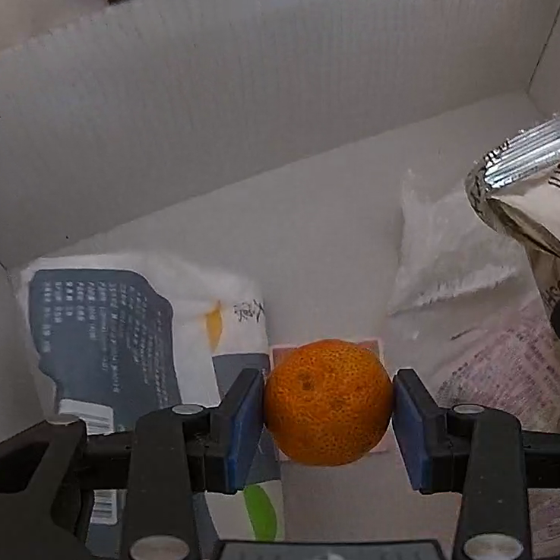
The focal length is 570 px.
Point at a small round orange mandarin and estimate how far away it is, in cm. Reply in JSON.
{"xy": [327, 410], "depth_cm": 13.1}
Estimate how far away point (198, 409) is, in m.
0.105
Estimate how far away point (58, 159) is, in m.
0.184
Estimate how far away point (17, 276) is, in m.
0.222
